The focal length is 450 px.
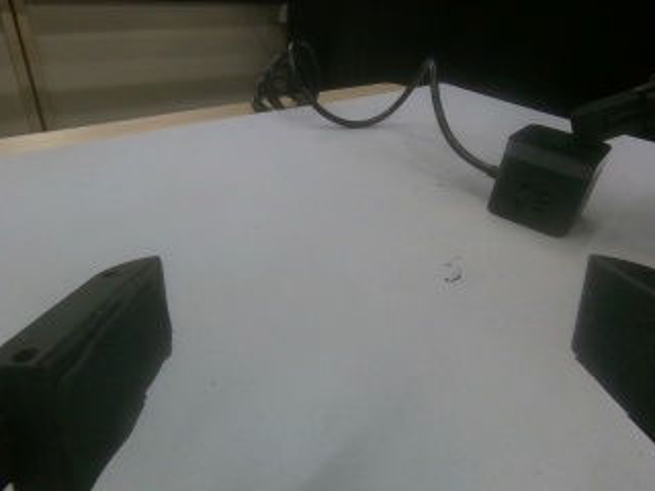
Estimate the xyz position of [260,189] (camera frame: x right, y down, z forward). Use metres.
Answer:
(-0.050, -0.042, 0.335)

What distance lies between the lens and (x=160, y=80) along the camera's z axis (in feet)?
4.735

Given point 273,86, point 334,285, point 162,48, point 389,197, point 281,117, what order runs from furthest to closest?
point 162,48
point 273,86
point 281,117
point 389,197
point 334,285

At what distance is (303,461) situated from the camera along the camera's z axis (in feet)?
0.527

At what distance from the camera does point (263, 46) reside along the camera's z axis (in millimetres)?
1612

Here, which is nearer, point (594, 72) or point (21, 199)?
point (21, 199)

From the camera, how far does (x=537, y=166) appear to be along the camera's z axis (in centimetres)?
29.6

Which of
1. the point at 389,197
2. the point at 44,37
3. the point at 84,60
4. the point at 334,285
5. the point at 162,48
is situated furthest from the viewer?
the point at 162,48

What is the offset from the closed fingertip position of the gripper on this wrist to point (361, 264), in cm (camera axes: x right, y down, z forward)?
(1.0, 0.4, 15.1)

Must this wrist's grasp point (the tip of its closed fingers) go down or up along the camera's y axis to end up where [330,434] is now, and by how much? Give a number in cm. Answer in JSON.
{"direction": "down", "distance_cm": 6.5}

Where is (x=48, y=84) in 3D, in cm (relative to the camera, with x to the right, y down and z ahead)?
(-79.2, -45.6, 125.0)

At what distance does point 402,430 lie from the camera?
0.571 ft

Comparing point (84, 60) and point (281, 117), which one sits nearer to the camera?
point (281, 117)

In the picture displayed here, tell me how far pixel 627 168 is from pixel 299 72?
359 mm

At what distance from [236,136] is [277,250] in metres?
0.192

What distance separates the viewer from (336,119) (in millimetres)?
458

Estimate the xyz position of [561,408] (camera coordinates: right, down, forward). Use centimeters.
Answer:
(10.1, 7.0, 19.0)

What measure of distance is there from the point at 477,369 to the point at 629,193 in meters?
0.291

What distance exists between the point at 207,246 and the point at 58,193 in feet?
0.403

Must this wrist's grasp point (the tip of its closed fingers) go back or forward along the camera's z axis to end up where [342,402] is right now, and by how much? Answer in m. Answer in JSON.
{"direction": "forward", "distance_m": 0.070}

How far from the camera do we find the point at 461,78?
0.969 meters

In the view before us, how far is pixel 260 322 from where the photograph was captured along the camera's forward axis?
0.218 metres

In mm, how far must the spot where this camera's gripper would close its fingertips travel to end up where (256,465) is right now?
90

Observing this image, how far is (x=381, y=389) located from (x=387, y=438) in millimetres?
23

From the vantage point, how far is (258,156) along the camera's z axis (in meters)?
0.385

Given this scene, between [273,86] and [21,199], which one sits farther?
[273,86]

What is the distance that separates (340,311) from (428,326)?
4.5 centimetres
